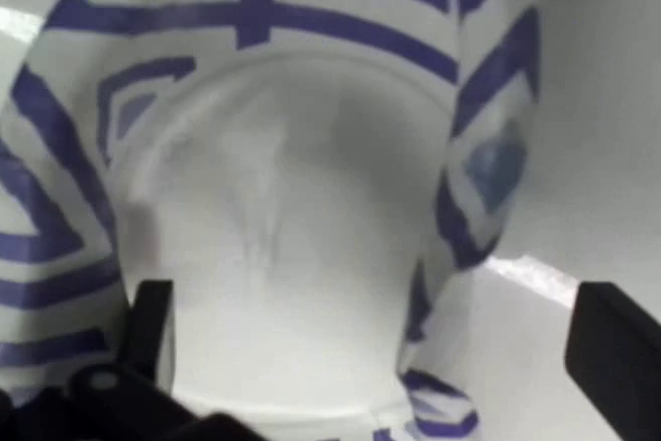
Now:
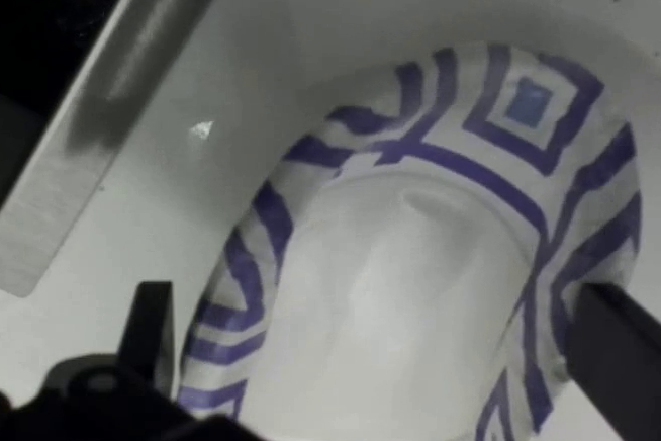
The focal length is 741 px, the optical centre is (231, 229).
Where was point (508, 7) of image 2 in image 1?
out of view
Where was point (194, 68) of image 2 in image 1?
out of view
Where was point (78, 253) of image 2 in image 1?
out of view
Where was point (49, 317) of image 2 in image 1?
out of view
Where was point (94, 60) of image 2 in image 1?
out of view
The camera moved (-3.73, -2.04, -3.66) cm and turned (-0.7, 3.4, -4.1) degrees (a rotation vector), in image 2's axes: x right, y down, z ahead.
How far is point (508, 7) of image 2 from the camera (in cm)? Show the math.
Same point in image 1: out of view, so can't triangulate
Depth by eye ≈ 17.6 cm
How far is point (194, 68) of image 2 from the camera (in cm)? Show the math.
Same point in image 1: out of view, so can't triangulate
Depth by eye ≈ 18.2 cm
